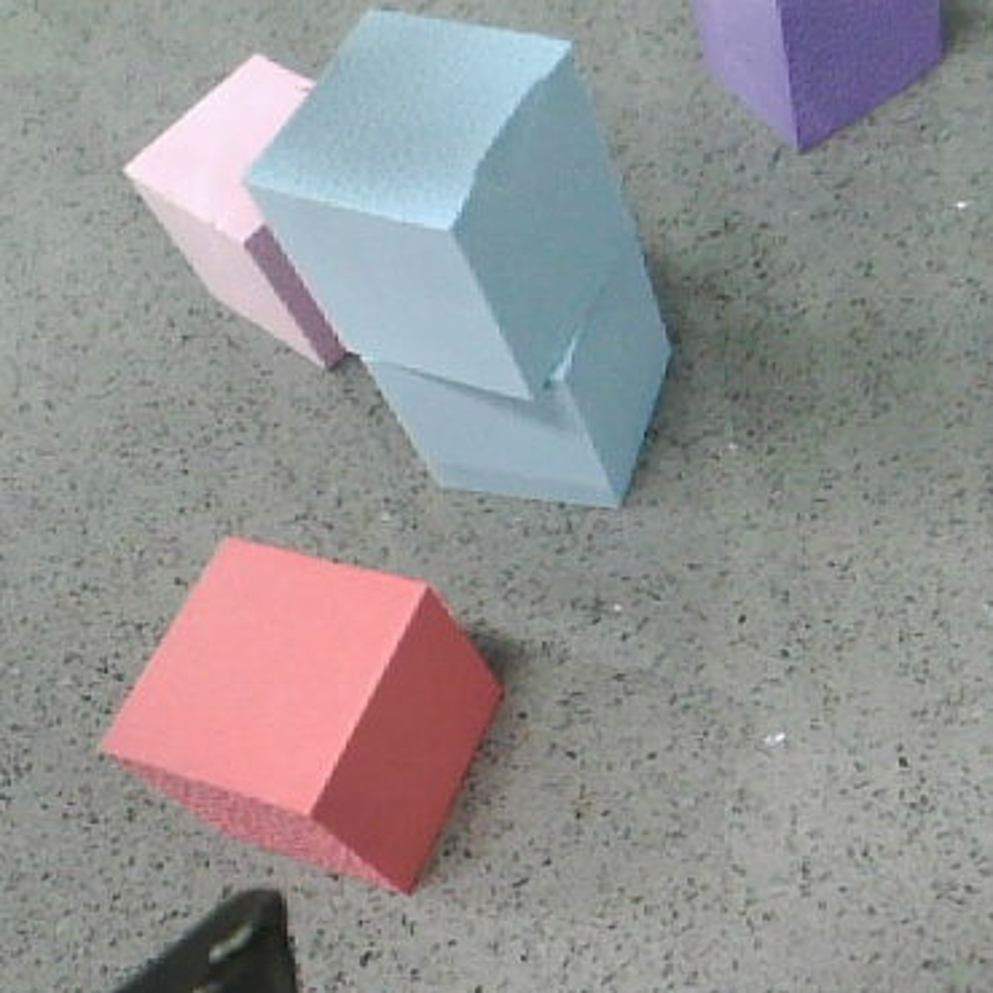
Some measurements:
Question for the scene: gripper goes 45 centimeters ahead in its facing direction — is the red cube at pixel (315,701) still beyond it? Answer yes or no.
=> no
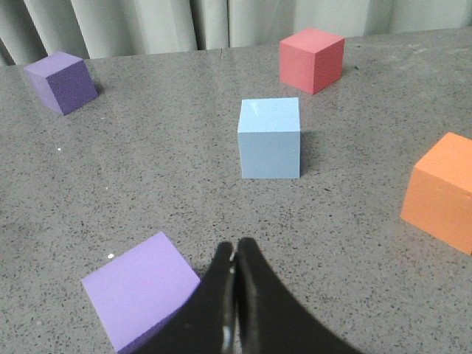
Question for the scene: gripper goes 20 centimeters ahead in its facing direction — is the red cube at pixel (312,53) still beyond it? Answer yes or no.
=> yes
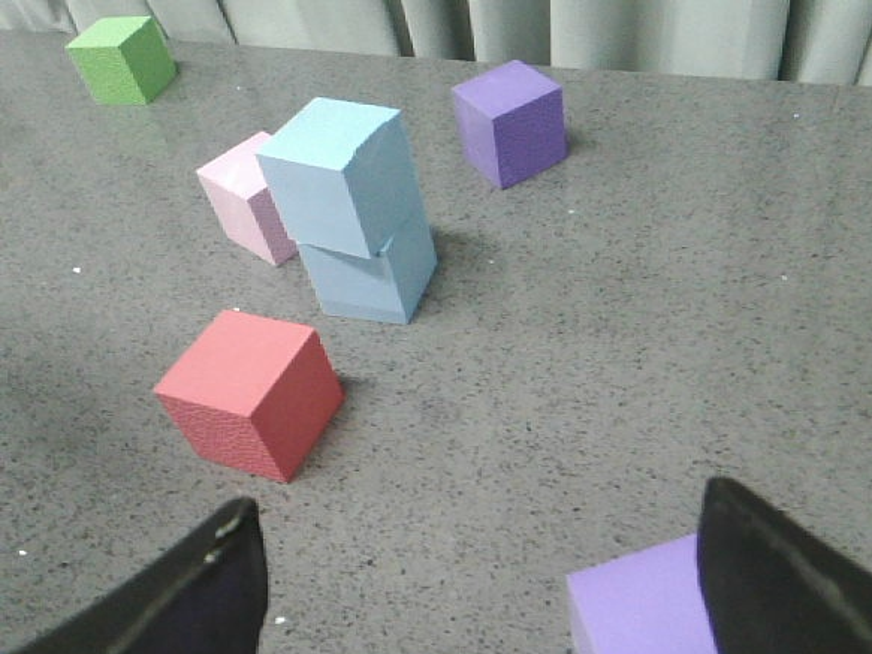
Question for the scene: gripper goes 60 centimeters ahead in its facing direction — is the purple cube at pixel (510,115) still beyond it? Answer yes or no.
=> no
